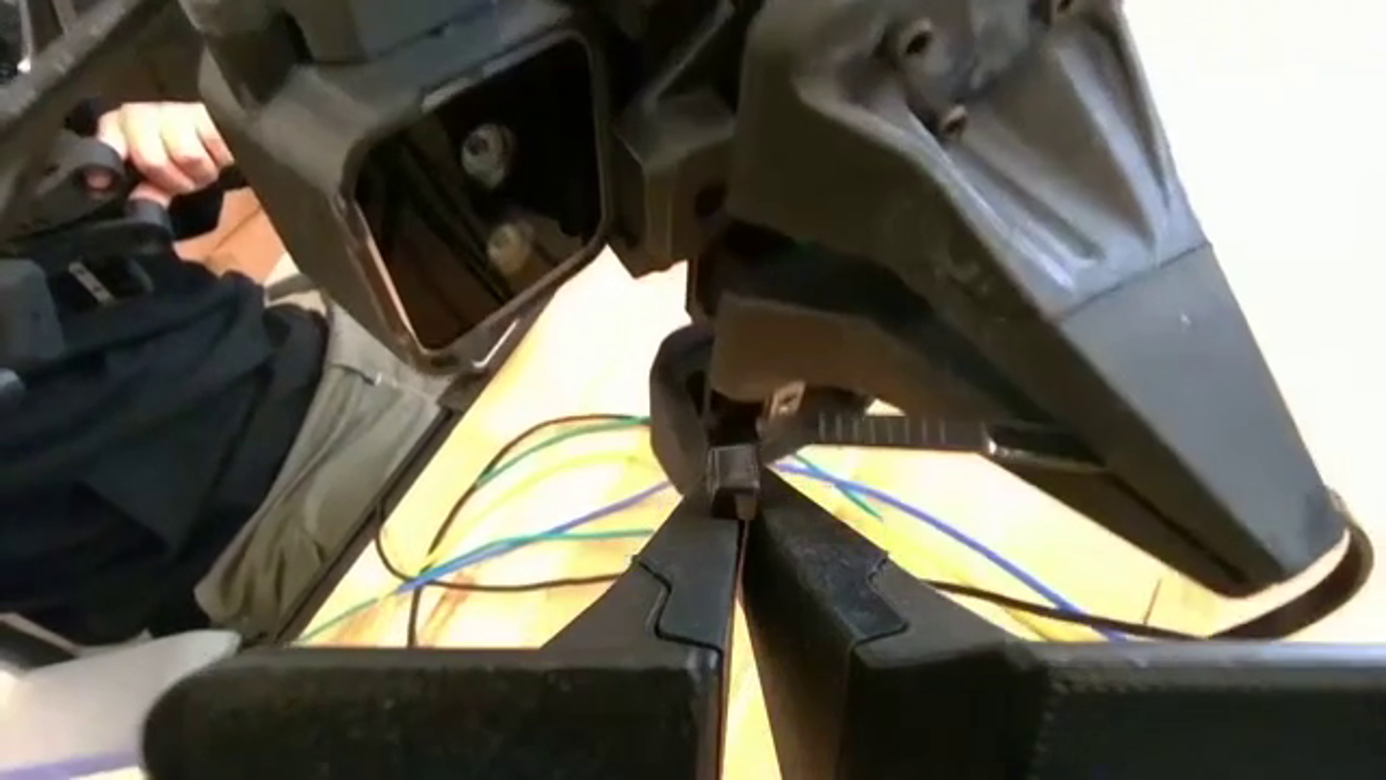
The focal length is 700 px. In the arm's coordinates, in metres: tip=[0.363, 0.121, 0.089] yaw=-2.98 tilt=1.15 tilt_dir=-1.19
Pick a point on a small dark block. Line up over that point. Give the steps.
Small dark block: pixel (730, 464)
Spot straight below the gripper: (923, 715)
Offset right in the picture ~ 0.000 m
Offset up in the picture ~ -0.001 m
Picture right, in the arm's axes = (cos(yaw), sin(yaw)) = (cos(-2.98), sin(-2.98)) = (-0.987, -0.161)
Picture up, in the arm's axes = (-sin(yaw), cos(yaw)) = (0.161, -0.987)
Move = offset right * picture right + offset up * picture up = 0.000 * (-0.987, -0.161) + (-0.001) * (0.161, -0.987) = (0.000, 0.001) m
New position = tip + move = (0.363, 0.121) + (0.000, 0.001) = (0.363, 0.122) m
Distance to move = sqrt(0.000**2 + 0.001**2) = 0.001 m
Lined up already (within 0.02 m)? 0.001 < 0.02, so yes
